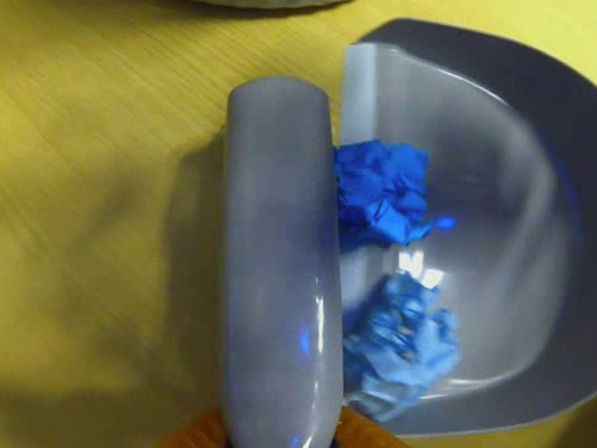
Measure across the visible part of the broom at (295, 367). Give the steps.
Actual span ≈ 3.3 cm
Edges: (223, 369), (339, 366)
Span in the image = √((339 − 223)² + (369 − 366)²) = 116 px
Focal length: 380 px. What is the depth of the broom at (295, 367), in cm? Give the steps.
Distance from the camera = focal length × actual span ÷ span in the image = 380 × 3.3 ÷ 116 = 10.8 cm
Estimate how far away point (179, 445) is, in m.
0.10
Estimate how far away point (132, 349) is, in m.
0.14
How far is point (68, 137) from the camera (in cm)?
15.7
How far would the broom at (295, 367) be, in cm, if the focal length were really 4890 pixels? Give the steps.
Distance from the camera = focal length × actual span ÷ span in the image = 4890 × 3.3 ÷ 116 = 139.1 cm
